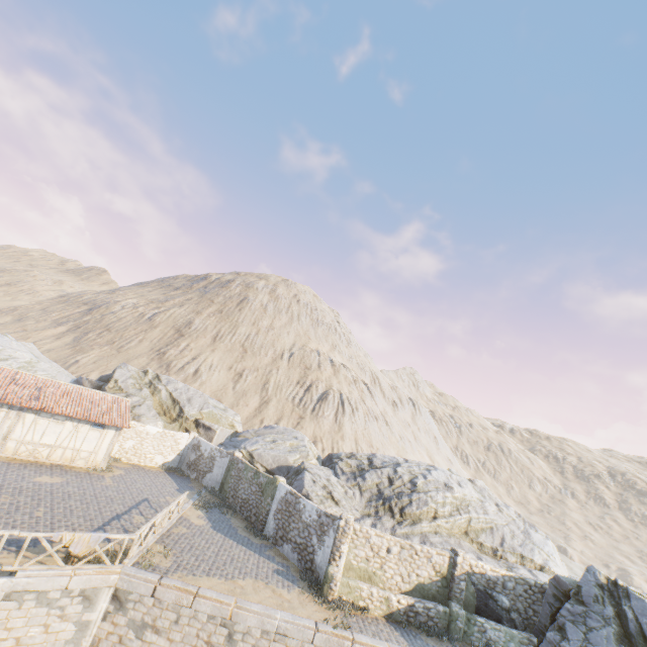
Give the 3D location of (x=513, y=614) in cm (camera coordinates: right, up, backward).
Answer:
(919, -1409, -1569)

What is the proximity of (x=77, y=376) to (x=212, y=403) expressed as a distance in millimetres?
27191

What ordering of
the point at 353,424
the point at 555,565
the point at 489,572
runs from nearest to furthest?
the point at 489,572
the point at 555,565
the point at 353,424

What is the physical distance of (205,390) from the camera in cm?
5200

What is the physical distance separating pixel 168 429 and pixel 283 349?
42676mm

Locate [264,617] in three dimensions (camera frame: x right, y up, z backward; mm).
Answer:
(-2151, -10681, -11766)

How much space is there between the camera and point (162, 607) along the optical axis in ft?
37.8

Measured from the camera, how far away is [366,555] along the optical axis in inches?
618

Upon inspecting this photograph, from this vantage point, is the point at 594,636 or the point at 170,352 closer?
the point at 594,636

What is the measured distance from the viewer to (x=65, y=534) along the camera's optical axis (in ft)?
35.4

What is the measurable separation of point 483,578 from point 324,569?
7992 mm

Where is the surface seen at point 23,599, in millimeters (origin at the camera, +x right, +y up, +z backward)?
(-9287, -8567, -10023)

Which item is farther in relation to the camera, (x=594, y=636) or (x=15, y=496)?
(x=15, y=496)

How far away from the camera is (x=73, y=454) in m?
20.9

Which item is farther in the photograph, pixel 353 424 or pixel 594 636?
pixel 353 424

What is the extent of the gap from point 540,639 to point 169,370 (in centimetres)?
5261

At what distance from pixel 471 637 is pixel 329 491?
10.0m

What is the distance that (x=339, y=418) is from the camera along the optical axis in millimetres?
54844

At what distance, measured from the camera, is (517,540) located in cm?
2220

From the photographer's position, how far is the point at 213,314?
7419cm

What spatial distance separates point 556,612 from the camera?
14484mm

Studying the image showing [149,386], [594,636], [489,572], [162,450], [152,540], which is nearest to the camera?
[594,636]

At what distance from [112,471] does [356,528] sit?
17.3 metres
